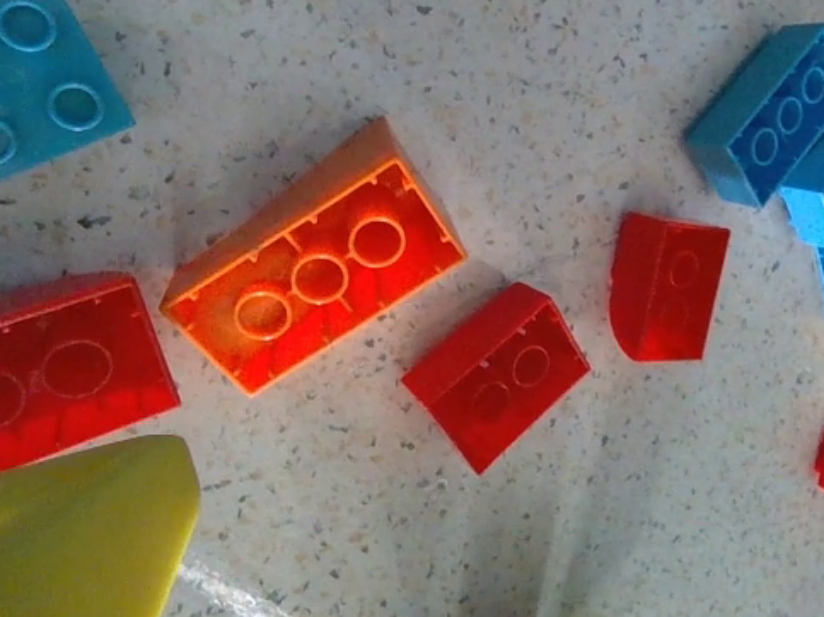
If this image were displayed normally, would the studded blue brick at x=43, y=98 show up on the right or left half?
Left

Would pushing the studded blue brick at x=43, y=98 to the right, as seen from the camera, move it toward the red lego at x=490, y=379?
Yes

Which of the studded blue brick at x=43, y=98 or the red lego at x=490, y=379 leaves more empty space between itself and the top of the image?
The red lego

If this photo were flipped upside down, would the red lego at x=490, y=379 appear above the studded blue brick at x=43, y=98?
Yes

